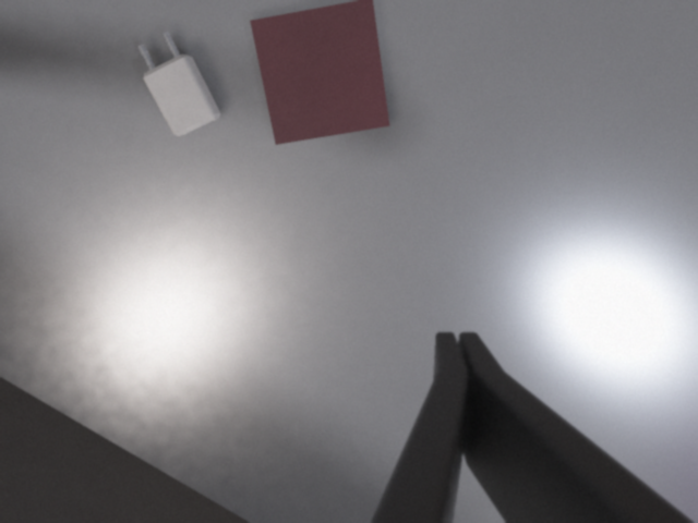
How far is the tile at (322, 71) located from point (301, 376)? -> Roughly 244 mm
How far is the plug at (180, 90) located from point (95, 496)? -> Roughly 545 mm
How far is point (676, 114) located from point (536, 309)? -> Roughly 170 mm
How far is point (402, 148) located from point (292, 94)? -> Roughly 86 mm
